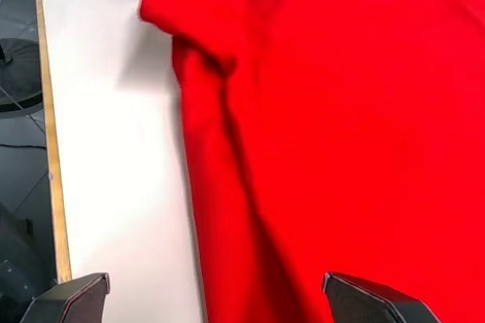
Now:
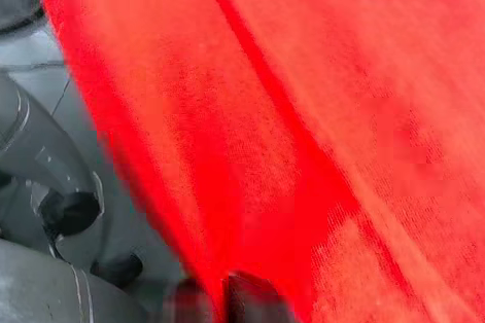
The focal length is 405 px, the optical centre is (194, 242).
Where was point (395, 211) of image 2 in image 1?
out of view
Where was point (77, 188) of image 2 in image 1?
[34, 297]
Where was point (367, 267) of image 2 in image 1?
out of view
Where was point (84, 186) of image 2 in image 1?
[40, 296]
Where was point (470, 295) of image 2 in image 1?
out of view
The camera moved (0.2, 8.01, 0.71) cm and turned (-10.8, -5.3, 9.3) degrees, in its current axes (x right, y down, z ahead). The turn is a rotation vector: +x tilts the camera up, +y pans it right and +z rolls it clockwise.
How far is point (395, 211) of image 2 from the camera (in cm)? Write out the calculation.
In image 1: out of view, so can't triangulate
Depth by eye ~ 9.8 cm
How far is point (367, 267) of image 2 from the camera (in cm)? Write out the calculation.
In image 1: out of view, so can't triangulate
Depth by eye ~ 9.6 cm
